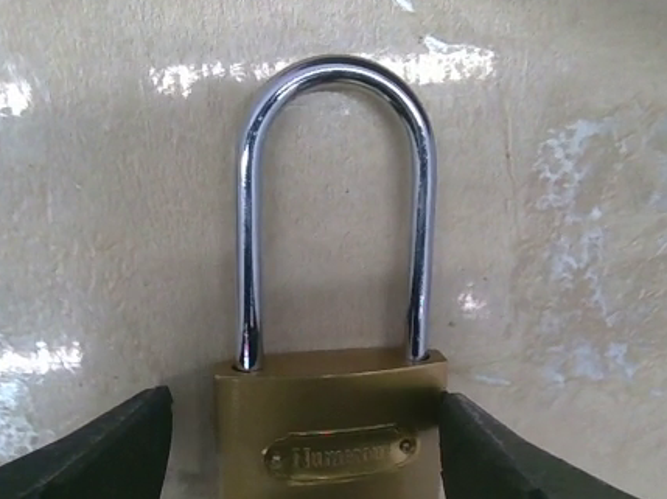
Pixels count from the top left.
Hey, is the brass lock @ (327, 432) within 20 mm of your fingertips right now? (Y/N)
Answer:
Y
